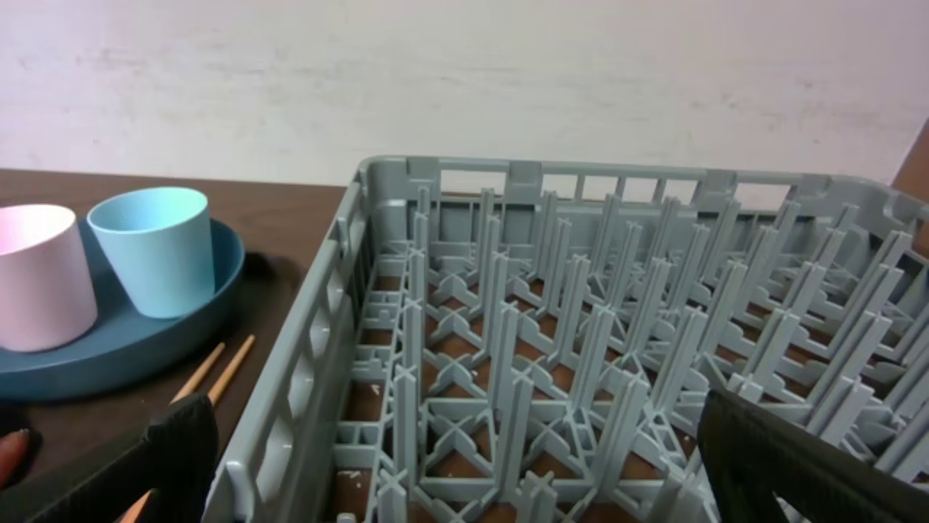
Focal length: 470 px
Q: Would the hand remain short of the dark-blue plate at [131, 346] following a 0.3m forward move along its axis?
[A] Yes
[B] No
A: [B] No
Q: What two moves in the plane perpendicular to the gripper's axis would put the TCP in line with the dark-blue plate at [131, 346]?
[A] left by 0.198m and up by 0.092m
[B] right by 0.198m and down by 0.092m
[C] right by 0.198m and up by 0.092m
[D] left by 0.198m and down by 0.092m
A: [D] left by 0.198m and down by 0.092m
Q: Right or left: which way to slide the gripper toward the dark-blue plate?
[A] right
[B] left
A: [B] left
